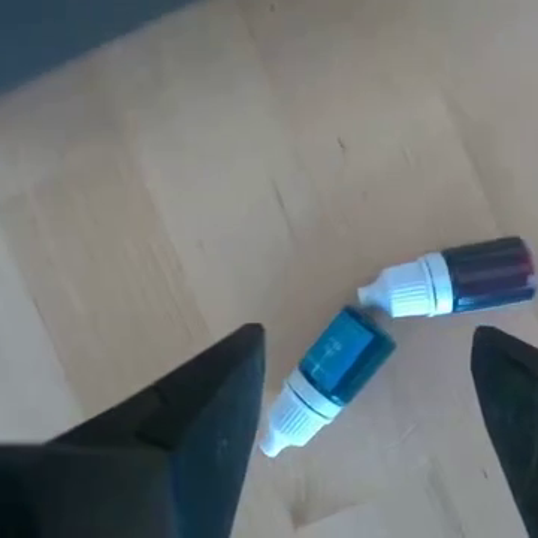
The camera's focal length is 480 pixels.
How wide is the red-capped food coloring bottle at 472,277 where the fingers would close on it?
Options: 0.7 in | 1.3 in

0.7 in

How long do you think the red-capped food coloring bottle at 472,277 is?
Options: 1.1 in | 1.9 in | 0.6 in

1.9 in

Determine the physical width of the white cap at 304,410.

0.6 in

